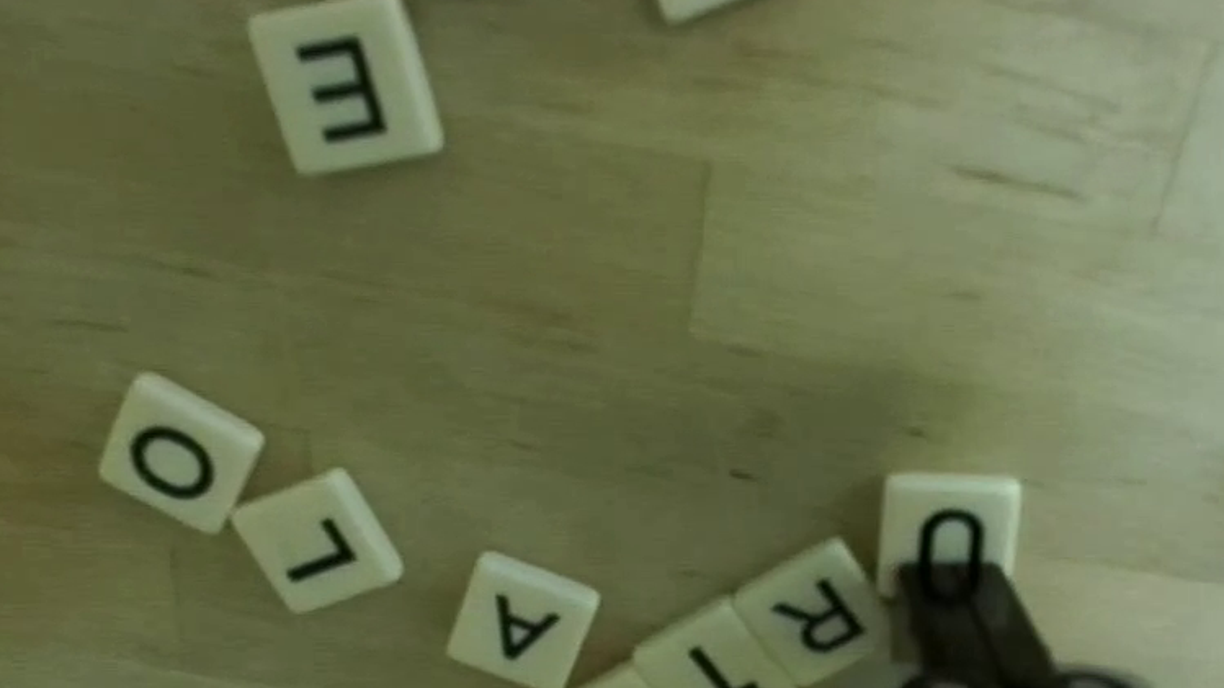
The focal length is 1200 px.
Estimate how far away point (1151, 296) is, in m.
0.153
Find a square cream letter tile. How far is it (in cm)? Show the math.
Location: (951, 527)
Edge pixels: (880, 534), (1017, 539)
Size in the image = sqrt((1017 - 880)**2 + (539 - 534)**2) = 137 px
Real size ~ 1.9 cm
Distance = focal length * real size / size in the image = 1200 * 1.9 / 137 = 16.6 cm
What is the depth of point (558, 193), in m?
0.152
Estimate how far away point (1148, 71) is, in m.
0.141
